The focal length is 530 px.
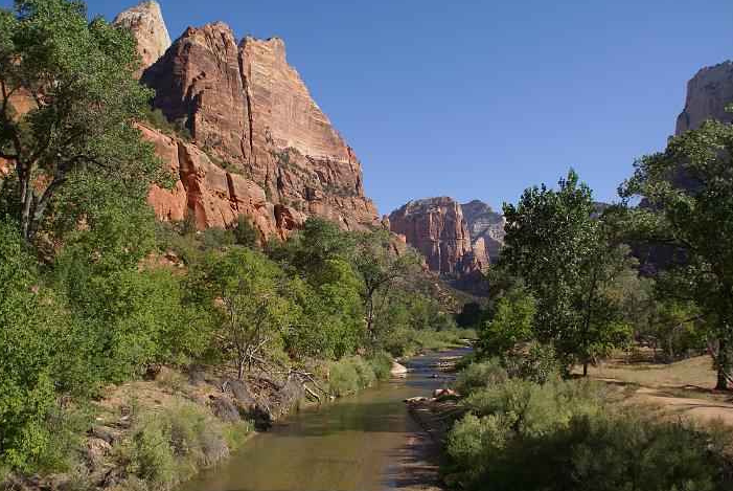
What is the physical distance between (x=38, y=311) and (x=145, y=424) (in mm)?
5222

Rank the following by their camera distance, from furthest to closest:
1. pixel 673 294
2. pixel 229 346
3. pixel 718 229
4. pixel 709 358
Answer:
pixel 709 358
pixel 229 346
pixel 673 294
pixel 718 229

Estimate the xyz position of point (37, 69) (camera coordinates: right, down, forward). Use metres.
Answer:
(-10.55, -5.61, 17.10)

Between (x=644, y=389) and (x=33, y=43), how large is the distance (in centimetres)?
2391

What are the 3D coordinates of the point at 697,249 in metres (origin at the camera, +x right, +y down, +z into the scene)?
(11.60, 0.15, 18.27)

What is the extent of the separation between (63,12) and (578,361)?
30.0 meters

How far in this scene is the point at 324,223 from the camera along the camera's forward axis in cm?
5858

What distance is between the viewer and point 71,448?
13.2 m

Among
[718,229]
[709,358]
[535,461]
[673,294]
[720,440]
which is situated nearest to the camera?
[720,440]

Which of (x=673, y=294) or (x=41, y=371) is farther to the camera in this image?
(x=673, y=294)

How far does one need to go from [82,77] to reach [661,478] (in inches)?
749

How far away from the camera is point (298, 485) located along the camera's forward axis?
1639cm

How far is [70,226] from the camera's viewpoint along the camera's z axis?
1932 centimetres

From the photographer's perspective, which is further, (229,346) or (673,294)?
(229,346)

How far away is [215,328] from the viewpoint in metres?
26.5

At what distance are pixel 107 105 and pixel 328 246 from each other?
127 feet

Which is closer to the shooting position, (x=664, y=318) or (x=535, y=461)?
(x=535, y=461)

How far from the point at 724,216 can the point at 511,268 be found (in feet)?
28.9

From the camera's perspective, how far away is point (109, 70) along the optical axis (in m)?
18.0

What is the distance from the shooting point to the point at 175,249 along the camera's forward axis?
5081 cm

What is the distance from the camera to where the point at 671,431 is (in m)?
11.1

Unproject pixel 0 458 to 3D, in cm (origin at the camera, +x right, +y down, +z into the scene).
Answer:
(-727, 422, 1042)

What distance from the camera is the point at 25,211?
1769 cm
